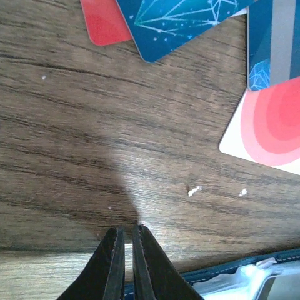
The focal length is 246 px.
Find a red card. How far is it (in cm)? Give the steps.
Pixel: (105, 20)
Edge pixels: (85, 24), (123, 16)
Size in pixels = √((123 - 85)² + (24 - 16)²) = 39 px
Actual size ≈ 1.0 cm
Distance = focal length · actual size / size in pixels = 246 · 1.0 / 39 = 6.3 cm
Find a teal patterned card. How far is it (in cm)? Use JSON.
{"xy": [181, 19], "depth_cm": 6.8}
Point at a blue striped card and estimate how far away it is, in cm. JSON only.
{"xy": [284, 37], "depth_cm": 8.0}
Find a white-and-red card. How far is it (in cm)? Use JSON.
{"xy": [281, 128], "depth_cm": 9.8}
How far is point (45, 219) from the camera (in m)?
0.083
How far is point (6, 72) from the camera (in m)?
0.062
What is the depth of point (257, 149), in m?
0.099
